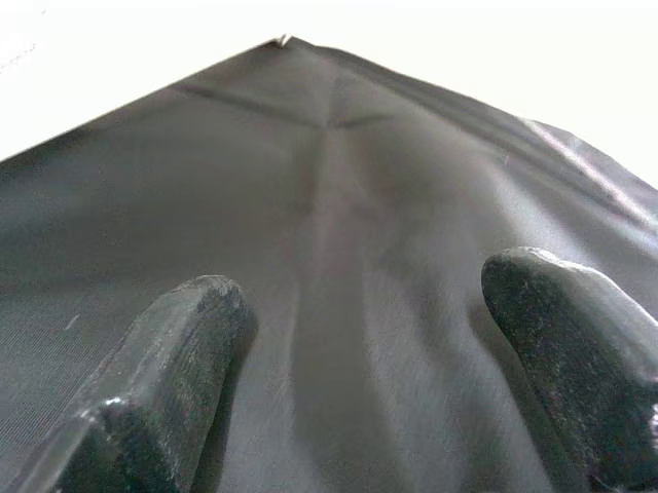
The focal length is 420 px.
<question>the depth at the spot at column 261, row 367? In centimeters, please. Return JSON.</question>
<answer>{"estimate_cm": 10.2}</answer>
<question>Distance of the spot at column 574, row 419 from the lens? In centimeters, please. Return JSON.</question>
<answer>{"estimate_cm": 6.9}</answer>
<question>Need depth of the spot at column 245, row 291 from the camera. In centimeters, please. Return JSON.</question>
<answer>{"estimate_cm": 12.4}</answer>
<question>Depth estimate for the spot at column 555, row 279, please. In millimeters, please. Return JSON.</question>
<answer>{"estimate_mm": 76}</answer>
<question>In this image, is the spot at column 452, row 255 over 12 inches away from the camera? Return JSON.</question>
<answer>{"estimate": false}</answer>
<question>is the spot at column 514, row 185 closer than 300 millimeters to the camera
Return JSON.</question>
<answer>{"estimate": true}</answer>
